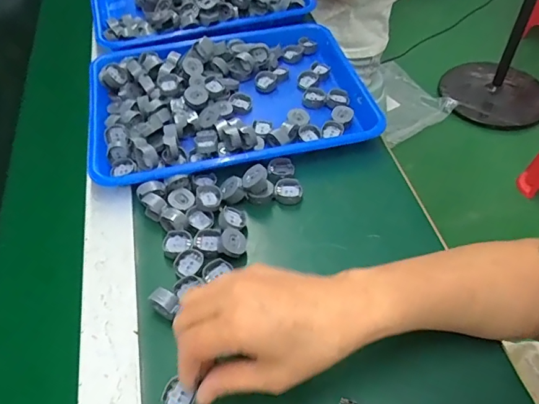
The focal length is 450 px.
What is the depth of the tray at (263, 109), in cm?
56.2
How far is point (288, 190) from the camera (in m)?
0.48
